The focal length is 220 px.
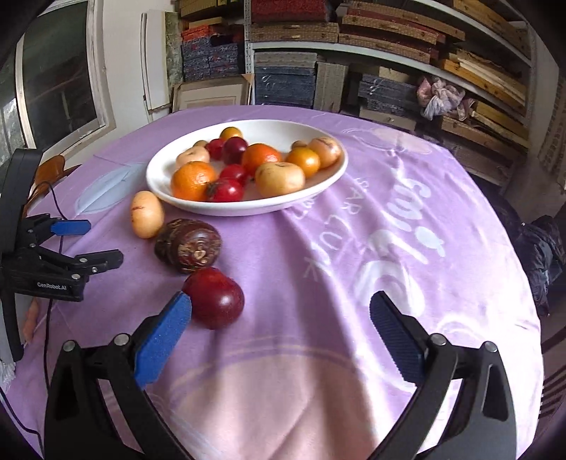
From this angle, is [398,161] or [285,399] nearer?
[285,399]

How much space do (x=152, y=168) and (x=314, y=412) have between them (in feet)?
0.99

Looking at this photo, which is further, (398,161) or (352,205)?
(398,161)

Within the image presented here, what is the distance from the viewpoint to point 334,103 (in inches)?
45.37

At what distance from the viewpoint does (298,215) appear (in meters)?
0.22

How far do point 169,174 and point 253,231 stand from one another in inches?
6.35

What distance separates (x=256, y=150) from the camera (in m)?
0.23

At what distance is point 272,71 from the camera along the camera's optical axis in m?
1.10

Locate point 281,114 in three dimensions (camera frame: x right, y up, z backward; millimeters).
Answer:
(4, 325, -535)

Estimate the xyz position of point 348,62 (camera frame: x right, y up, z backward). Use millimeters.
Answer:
(432, 1075, -1002)

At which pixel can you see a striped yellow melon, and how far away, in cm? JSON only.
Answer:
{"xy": [147, 214], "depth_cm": 17.5}

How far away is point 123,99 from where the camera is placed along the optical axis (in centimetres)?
96.0

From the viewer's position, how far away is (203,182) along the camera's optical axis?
0.20m

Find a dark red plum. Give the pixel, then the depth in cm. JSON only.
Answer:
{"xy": [216, 298], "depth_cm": 12.2}

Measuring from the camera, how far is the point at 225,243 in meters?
0.19

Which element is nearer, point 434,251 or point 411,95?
point 434,251

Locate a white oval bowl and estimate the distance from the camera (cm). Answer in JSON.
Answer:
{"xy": [157, 177], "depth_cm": 23.6}

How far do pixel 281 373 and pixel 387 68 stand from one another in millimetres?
1435

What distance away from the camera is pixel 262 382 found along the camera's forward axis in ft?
0.36

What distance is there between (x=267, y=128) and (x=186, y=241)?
27.6cm
